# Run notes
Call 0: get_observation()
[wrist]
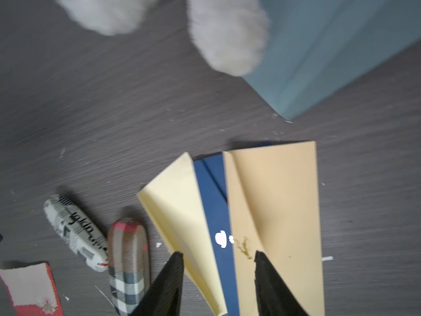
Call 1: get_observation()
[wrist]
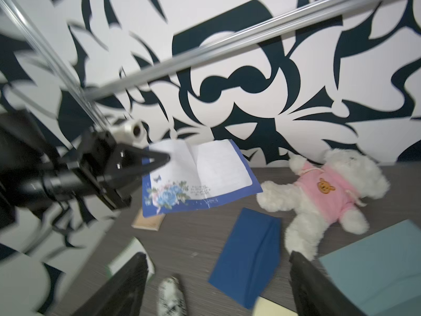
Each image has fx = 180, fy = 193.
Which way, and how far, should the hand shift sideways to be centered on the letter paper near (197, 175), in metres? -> My estimate is 0.039 m left.
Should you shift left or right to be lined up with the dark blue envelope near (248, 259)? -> Confirmed: right.
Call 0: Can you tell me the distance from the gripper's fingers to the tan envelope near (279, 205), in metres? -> Distance is 0.150 m.
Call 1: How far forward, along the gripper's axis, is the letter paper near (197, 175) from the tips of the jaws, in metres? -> 0.168 m or so.
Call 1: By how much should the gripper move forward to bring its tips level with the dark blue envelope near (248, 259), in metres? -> Around 0.236 m to go.
